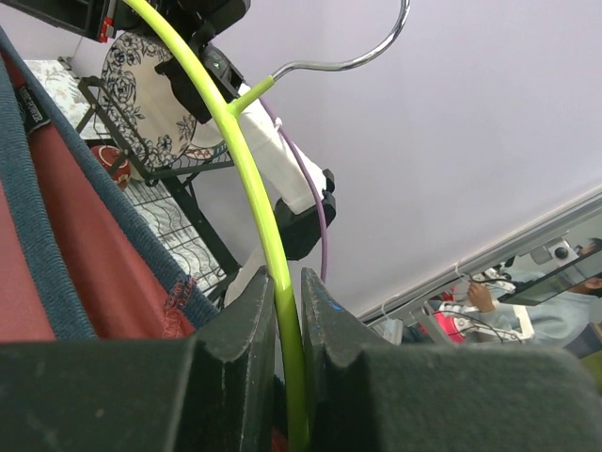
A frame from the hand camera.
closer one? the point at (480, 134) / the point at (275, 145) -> the point at (275, 145)
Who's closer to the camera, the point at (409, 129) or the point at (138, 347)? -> the point at (138, 347)
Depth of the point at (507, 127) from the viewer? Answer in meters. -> 0.709 m
